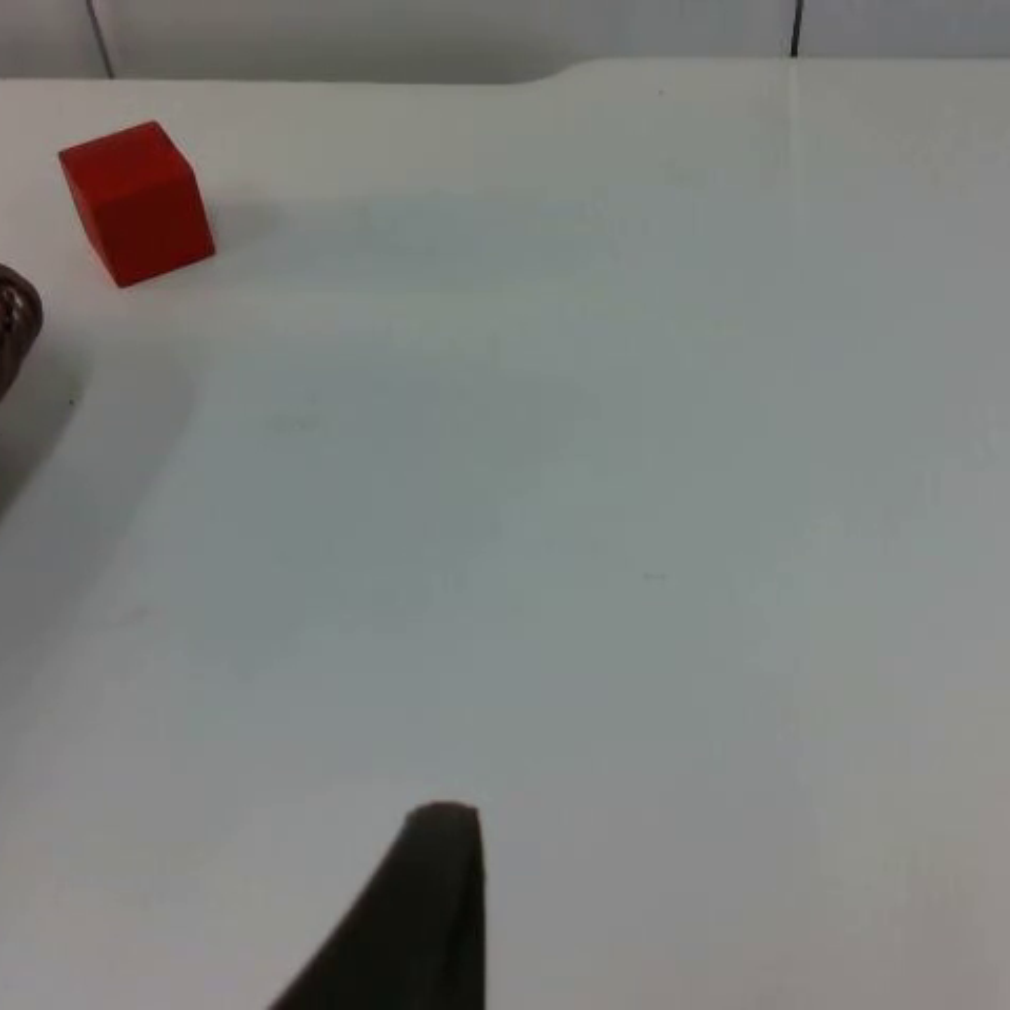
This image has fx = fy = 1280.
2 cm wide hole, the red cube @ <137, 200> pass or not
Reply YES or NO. NO
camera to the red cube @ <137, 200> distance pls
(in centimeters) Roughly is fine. Around 58 cm
